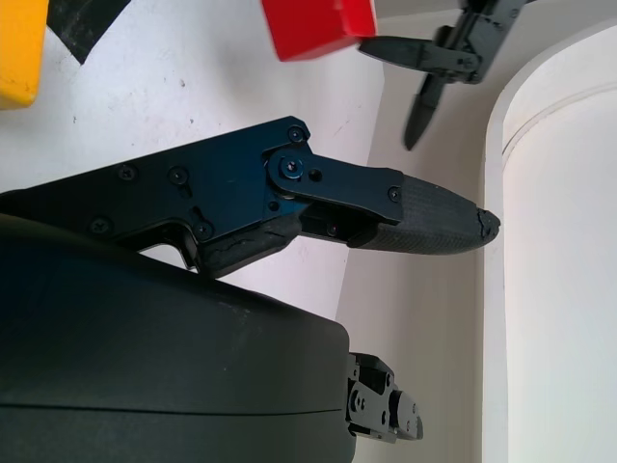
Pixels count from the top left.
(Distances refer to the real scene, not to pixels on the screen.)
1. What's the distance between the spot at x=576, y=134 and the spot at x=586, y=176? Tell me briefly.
0.182 m
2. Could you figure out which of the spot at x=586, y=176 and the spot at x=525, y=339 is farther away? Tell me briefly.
Looks like the spot at x=586, y=176.
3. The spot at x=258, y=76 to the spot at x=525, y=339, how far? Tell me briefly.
Approximately 0.879 m.
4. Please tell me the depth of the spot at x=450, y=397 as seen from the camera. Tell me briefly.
About 0.875 m from the camera.
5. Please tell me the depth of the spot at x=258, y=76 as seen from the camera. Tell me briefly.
I'd estimate 0.379 m.
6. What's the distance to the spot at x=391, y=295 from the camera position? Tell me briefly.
Estimated at 1.049 m.
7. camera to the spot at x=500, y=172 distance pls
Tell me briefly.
0.914 m or so.
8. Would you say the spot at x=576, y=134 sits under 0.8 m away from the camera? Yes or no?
No
